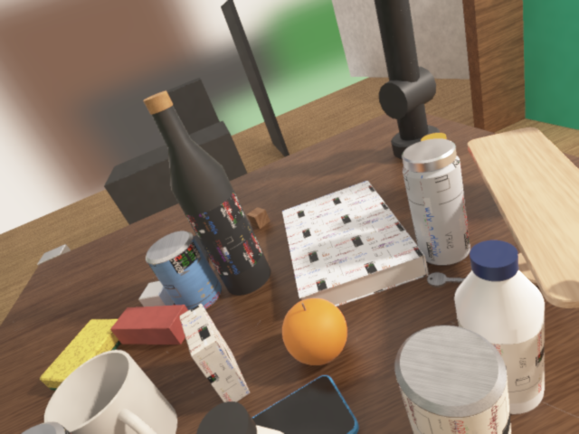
**Question:** From where this photo was taken, how far away is the block seen at [150, 325]?
**Answer:** 20.4 in

**Question:** what depth is the key seen at [441, 279] at
**Answer:** 17.8 in

**Question:** Determine whether the can seen at [184, 270] is positioned at a distance of less than 40 in from the camera. Yes or no?
**Answer:** yes

**Question:** Let me know the depth of the box seen at [213, 354].
**Answer:** 14.7 in

